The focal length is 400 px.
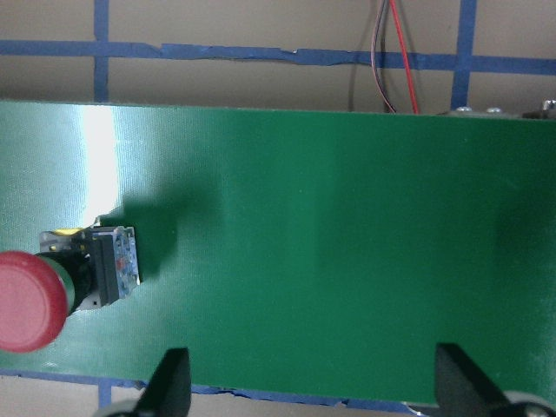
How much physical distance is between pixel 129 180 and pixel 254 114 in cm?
7.3

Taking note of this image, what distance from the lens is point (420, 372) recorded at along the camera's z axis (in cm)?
20.7

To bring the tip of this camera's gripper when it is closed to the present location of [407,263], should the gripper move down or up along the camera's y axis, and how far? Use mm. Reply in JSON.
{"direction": "up", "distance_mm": 31}

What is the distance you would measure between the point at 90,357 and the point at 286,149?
0.155 metres

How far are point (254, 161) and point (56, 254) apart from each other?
0.324ft

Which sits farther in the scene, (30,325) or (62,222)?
(62,222)

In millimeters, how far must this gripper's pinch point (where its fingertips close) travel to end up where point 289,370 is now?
59

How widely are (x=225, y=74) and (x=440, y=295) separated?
0.608ft

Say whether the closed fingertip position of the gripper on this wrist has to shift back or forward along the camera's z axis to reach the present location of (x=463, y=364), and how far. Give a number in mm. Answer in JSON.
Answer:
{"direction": "back", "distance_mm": 33}

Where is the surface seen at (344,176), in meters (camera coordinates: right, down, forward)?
(0.030, -0.014, 0.197)

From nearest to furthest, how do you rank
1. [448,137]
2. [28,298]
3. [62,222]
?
[28,298] → [448,137] → [62,222]

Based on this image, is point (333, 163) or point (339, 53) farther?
point (339, 53)

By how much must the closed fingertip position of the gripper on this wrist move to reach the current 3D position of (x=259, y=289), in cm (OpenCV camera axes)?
(-2.3, -1.6, 4.9)

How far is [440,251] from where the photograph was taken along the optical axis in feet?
0.654

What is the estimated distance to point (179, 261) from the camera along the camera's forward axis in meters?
0.210

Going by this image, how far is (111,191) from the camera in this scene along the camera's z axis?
0.207 meters

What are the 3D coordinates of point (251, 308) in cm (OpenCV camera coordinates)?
(-1.7, 5.4, 21.0)

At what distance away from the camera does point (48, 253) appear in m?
0.176

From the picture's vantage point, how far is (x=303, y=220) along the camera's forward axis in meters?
0.202

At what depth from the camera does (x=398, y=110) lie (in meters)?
0.257

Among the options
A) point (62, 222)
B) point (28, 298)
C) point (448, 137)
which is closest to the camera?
point (28, 298)

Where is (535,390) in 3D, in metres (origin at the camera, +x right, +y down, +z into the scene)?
(0.129, 0.095, 0.204)

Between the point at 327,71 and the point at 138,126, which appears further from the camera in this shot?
the point at 327,71

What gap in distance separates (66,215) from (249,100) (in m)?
0.129

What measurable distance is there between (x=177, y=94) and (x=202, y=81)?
1.9cm

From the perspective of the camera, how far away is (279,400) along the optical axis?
294 mm

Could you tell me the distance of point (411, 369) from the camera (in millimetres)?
207
